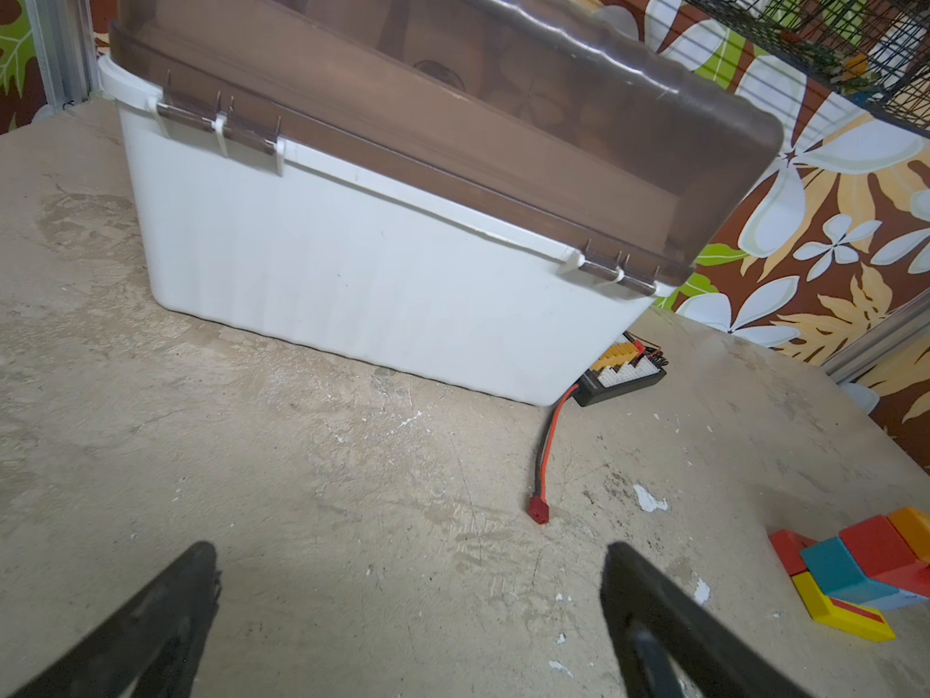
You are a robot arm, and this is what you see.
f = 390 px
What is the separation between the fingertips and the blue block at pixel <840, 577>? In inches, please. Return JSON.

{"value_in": 15}

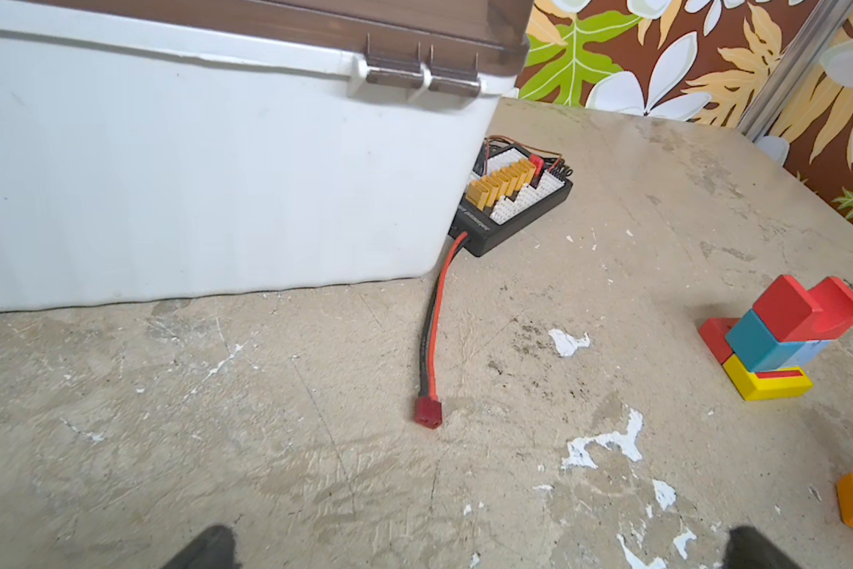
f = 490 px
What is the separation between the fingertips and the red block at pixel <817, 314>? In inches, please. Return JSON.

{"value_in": 12}

